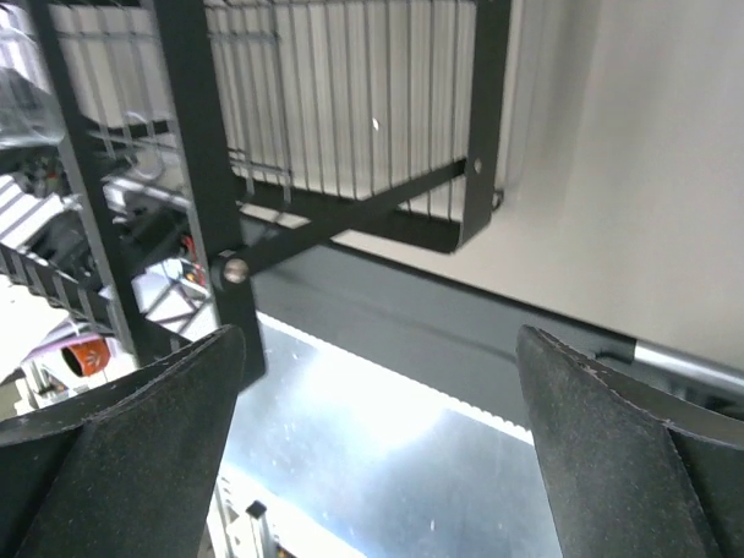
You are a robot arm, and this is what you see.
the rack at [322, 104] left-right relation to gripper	Left.
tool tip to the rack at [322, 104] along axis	28.8 cm.
